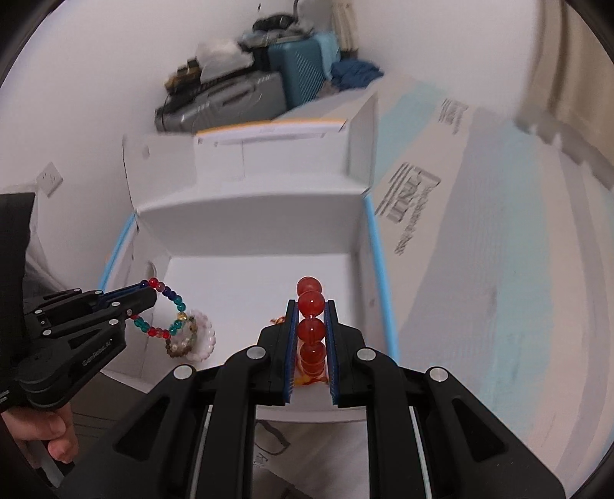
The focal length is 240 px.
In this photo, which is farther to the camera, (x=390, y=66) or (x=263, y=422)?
(x=390, y=66)

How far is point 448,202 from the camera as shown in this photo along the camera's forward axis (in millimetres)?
424

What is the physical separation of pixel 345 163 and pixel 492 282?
0.363 m

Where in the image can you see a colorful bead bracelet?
(166,307)

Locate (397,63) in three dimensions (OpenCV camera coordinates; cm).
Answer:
(39.6, -88.4, 81.3)

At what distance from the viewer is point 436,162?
20.29 inches

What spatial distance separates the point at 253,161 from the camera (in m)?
0.467

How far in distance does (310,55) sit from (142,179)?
83.0 cm

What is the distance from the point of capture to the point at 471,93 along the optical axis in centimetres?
70.5

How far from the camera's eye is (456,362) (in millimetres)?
246

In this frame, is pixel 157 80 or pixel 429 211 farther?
pixel 157 80

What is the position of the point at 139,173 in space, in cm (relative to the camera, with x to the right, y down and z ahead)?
(-27.5, -12.0, 28.2)

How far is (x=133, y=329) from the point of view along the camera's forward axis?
10.10 inches

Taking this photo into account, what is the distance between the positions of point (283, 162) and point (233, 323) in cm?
33.1

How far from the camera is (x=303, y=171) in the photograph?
0.475 meters

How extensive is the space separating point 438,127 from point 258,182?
619mm

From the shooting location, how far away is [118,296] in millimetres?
142
